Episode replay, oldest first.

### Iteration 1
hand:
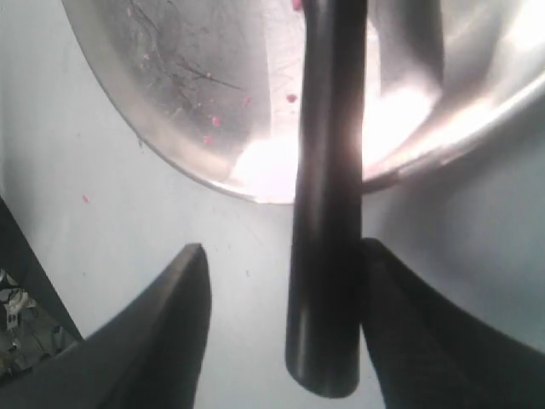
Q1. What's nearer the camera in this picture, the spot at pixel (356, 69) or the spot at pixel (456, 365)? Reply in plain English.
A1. Checking the spot at pixel (356, 69) against the spot at pixel (456, 365), the one with less depth is the spot at pixel (456, 365).


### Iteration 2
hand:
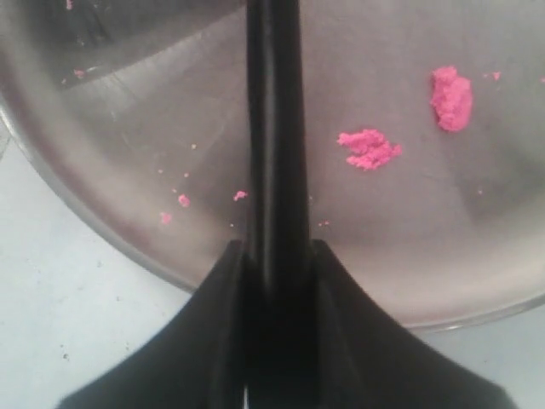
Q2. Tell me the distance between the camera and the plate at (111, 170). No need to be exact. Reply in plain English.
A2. In this image, the depth of the plate at (111, 170) is roughly 14 centimeters.

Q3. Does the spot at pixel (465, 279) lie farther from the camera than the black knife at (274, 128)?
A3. Yes.

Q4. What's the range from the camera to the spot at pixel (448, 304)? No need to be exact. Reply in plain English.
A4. Along the camera's viewing axis, the spot at pixel (448, 304) is 13 centimeters out.

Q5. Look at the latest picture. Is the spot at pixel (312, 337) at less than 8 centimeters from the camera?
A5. No.

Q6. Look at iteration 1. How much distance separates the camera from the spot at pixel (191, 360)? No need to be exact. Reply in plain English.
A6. The depth of the spot at pixel (191, 360) is 9 centimeters.


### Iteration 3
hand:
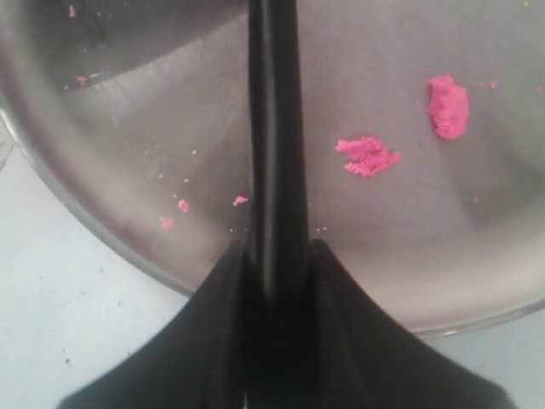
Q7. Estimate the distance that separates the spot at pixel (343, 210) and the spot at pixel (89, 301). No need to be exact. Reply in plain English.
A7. distance from the spot at pixel (343, 210) to the spot at pixel (89, 301) is roughly 9 centimeters

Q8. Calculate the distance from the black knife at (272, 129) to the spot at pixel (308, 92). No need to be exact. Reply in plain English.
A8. The straight-line distance between the black knife at (272, 129) and the spot at pixel (308, 92) is 4 centimeters.

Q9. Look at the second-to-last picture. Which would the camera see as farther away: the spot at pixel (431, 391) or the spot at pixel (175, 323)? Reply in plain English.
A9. Looking at the spot at pixel (431, 391) and the spot at pixel (175, 323), the one further back is the spot at pixel (175, 323).

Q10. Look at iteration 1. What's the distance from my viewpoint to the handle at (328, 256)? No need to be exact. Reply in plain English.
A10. The depth at the handle at (328, 256) is 10 centimeters.

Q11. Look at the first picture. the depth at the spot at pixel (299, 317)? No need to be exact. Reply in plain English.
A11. Looking through the camera, the spot at pixel (299, 317) is about 10 centimeters away.

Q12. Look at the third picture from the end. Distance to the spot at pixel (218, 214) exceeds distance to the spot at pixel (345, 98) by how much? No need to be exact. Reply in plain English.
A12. From the viewpoint, the spot at pixel (218, 214) is farther than the spot at pixel (345, 98) by approximately 10 centimeters.

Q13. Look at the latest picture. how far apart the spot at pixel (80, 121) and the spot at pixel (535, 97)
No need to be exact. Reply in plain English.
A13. The spot at pixel (80, 121) and the spot at pixel (535, 97) are 15 centimeters apart.

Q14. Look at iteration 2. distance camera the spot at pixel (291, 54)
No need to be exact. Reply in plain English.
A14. The distance from the camera to the spot at pixel (291, 54) comes out to 12 centimeters.

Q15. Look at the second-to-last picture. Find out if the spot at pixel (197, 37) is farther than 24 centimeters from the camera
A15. No.

